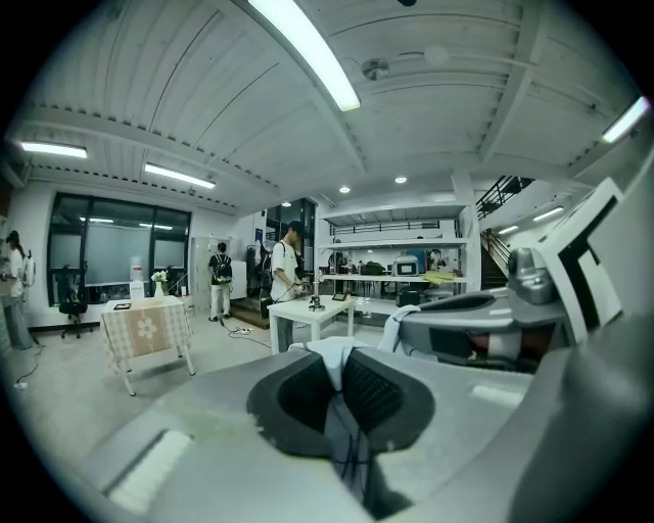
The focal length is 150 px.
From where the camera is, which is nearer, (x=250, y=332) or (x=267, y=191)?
(x=250, y=332)

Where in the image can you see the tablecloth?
(147, 332)

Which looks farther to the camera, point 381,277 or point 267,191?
point 267,191

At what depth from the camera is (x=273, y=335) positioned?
133.9 cm

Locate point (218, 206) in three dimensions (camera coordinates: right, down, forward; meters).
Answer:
(-3.091, -1.637, 3.480)

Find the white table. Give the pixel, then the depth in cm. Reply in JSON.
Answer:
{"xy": [311, 316], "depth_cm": 113.5}

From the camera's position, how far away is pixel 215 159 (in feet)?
5.827

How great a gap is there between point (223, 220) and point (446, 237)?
4.978m

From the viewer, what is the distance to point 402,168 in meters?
1.993

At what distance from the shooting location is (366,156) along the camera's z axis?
6.740 ft

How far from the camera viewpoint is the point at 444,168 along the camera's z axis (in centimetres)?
171.8

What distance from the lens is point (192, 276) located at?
281.6 cm

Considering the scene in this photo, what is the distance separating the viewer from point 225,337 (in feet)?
6.594

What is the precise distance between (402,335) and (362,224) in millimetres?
2440

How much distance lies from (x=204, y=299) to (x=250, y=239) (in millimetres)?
2323

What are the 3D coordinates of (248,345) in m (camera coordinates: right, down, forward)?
(-1.186, 1.125, 1.906)

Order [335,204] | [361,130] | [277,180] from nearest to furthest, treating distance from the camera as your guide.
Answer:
1. [361,130]
2. [277,180]
3. [335,204]

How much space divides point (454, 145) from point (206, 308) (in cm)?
550.7

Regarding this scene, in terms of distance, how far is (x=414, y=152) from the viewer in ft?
5.965
